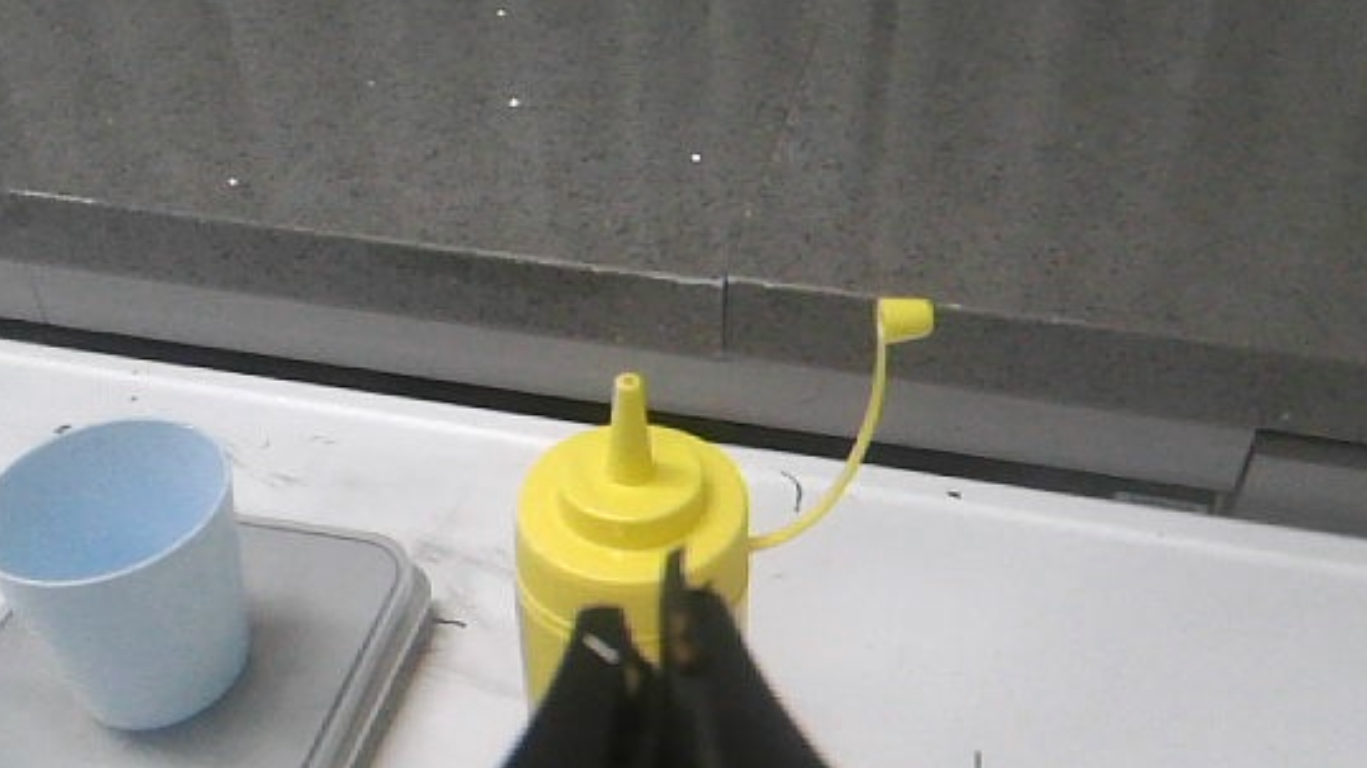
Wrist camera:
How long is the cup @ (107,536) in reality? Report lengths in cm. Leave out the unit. 9.8
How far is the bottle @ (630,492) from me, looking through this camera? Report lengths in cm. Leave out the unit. 30.7
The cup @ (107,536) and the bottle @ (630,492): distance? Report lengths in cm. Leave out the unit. 20.4
